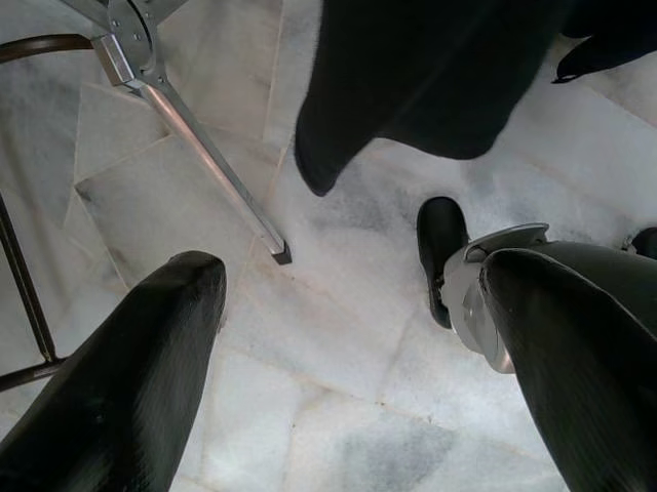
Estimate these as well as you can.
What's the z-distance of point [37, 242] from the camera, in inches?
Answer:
26.7in
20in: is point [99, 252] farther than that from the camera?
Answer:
Yes
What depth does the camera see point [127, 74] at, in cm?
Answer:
29.6cm
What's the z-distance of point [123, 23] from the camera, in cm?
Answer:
29.1cm
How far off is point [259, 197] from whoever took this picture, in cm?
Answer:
62.3cm
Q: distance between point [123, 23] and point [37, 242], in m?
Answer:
0.537m
